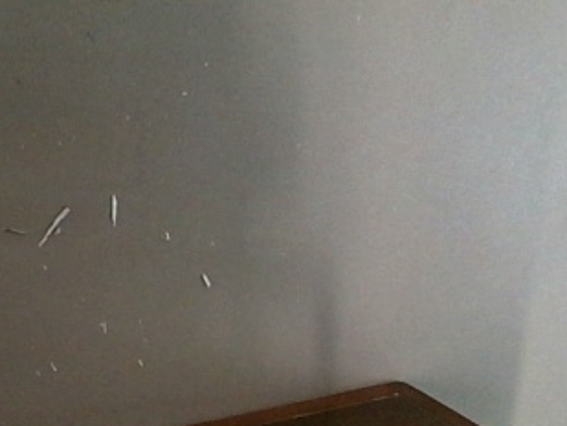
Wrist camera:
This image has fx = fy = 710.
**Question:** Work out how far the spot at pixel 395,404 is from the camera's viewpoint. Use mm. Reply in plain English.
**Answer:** The distance from the camera to the spot at pixel 395,404 is 322 mm.

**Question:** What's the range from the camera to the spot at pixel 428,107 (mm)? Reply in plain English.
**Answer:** The spot at pixel 428,107 sits 321 mm from the camera.

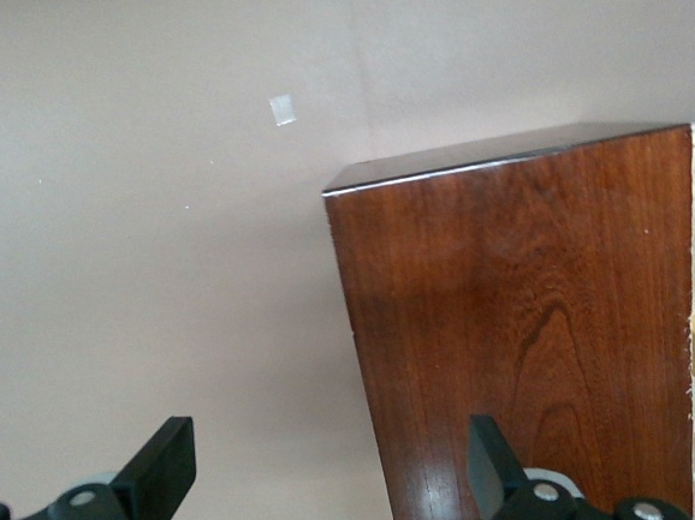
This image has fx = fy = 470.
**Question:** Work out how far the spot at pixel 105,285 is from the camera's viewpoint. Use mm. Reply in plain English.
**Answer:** The distance from the camera to the spot at pixel 105,285 is 610 mm.

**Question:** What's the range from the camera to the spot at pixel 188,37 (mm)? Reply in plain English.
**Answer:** The spot at pixel 188,37 sits 517 mm from the camera.

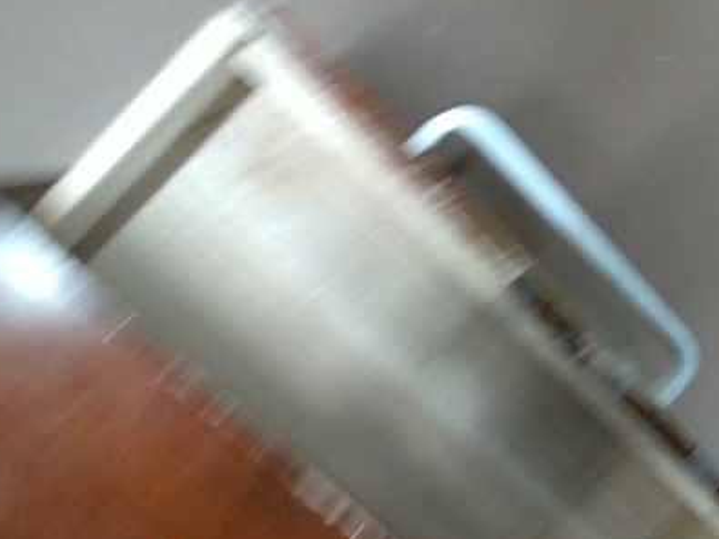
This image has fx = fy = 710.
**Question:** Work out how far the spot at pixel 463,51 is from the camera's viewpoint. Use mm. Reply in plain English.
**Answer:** The distance from the camera to the spot at pixel 463,51 is 428 mm.

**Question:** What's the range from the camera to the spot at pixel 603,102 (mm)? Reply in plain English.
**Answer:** The spot at pixel 603,102 sits 433 mm from the camera.

